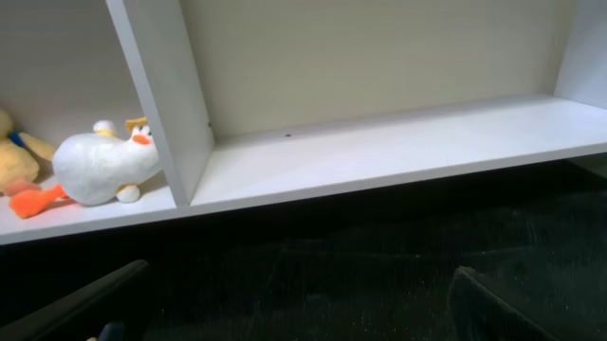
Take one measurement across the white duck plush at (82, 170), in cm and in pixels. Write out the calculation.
Real size ≈ 7.1 cm
Opposite edges: (77, 135), (88, 205)
Size in the image = √((88 − 77)² + (205 − 135)²) = 71 px
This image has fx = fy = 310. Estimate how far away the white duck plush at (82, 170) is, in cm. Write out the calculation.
Distance = focal length × real size / size in the image = 310 × 7.1 / 71 = 31.0 cm
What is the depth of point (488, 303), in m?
0.08
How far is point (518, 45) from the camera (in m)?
0.44
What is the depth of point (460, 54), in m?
0.43
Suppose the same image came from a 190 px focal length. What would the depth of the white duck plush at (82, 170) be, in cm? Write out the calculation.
Distance = focal length × real size / size in the image = 190 × 7.1 / 71 = 19.0 cm
